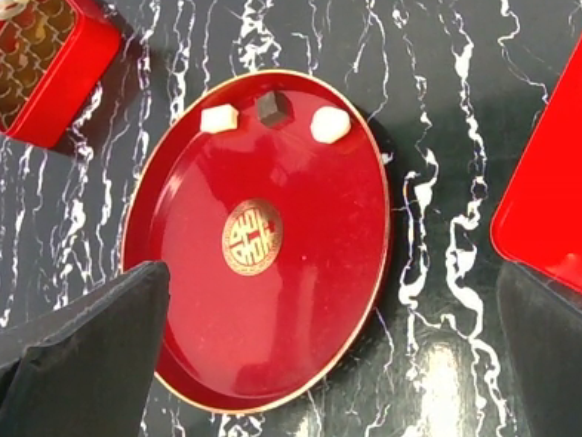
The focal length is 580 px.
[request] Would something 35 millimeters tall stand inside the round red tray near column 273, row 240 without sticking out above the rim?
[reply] No
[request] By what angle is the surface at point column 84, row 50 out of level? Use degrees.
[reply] 90
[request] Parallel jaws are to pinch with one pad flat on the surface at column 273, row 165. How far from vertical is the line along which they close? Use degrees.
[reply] 1
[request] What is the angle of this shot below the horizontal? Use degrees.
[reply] 52
